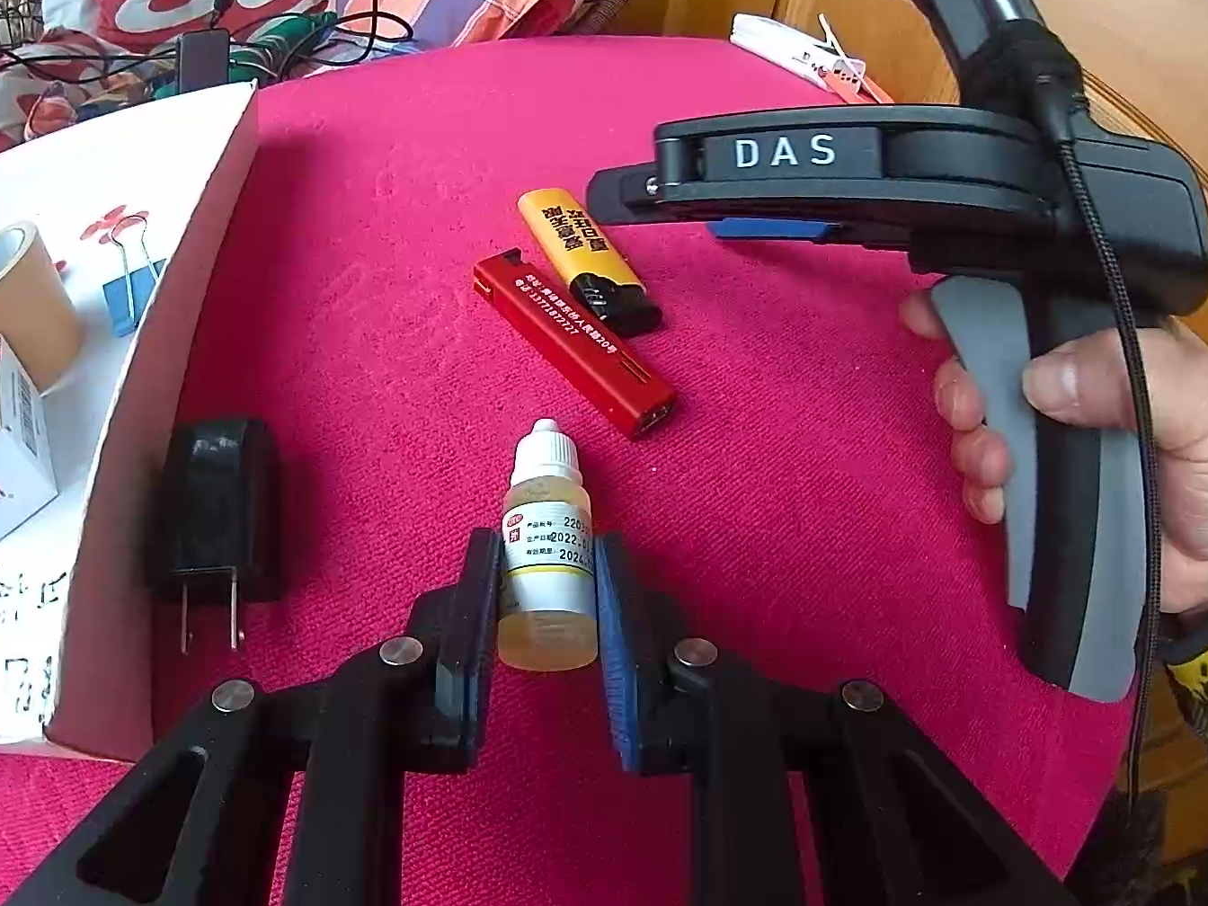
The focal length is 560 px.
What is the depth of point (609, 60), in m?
0.377
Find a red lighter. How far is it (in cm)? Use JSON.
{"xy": [592, 359], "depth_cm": 15.4}
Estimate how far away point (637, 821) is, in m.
0.092
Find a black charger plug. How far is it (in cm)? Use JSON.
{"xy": [217, 504], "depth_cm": 10.6}
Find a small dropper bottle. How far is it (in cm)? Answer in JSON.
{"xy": [547, 593], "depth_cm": 9.8}
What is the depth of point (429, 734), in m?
0.065
